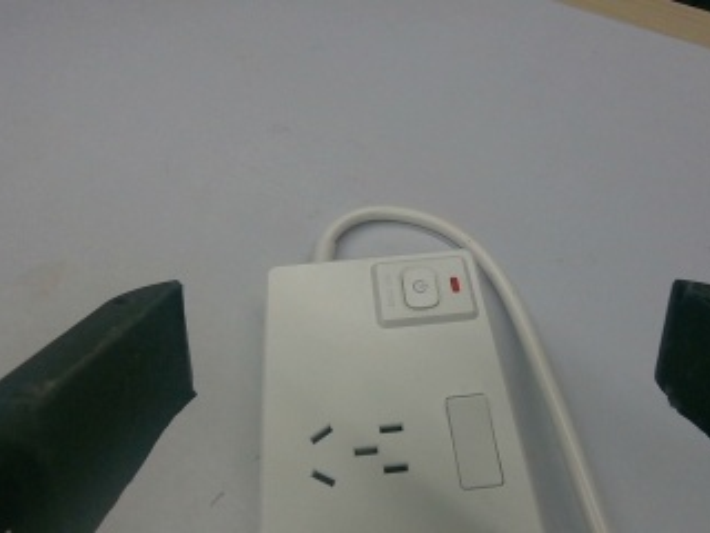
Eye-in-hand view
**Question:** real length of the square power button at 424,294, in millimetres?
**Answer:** 39 millimetres

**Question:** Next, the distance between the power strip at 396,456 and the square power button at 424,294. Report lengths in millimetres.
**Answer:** 60 millimetres

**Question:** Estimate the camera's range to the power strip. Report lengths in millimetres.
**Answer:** 155 millimetres

